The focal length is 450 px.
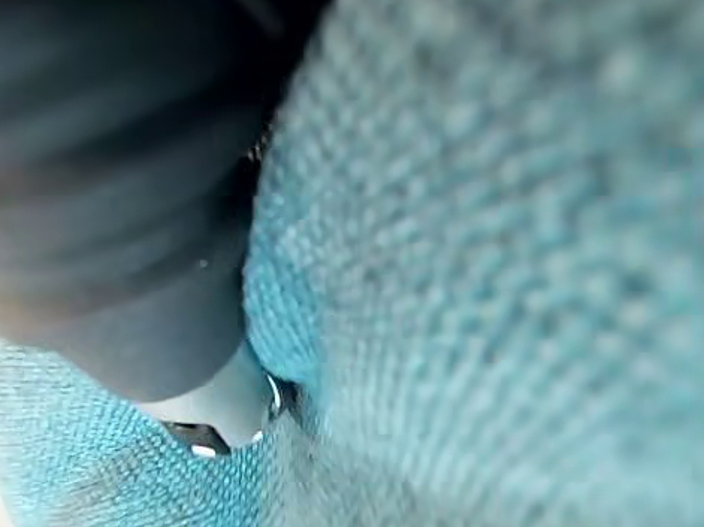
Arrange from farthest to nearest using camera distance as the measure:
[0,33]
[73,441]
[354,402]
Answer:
[73,441] → [354,402] → [0,33]

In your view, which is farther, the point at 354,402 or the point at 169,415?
the point at 169,415

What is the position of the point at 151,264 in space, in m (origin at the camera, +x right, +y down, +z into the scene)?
(-0.027, 0.000, 0.059)

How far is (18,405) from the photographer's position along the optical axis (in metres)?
0.118

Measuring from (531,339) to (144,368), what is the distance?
0.200 feet

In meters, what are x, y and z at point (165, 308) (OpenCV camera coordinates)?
(-0.027, 0.007, 0.064)

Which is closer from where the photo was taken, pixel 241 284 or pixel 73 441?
pixel 241 284

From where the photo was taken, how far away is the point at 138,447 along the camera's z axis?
10.7 centimetres

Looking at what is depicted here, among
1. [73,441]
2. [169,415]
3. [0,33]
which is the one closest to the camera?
[0,33]

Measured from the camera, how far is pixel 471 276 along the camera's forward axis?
0.041 meters

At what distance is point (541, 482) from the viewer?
0.039 meters

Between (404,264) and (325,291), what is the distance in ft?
0.055

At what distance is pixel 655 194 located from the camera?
0.108 ft

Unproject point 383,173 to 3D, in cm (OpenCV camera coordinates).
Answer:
(0.3, -0.9, 4.6)

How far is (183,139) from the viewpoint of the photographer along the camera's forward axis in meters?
0.063

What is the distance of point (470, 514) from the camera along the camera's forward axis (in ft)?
0.148

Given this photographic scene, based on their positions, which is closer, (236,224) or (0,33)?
(0,33)

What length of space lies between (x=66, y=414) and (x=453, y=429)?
0.113m

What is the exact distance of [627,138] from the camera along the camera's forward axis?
34 millimetres

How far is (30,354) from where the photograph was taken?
10.6 cm

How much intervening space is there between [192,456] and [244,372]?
0.030 metres

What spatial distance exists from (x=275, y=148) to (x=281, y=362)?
4.0 cm
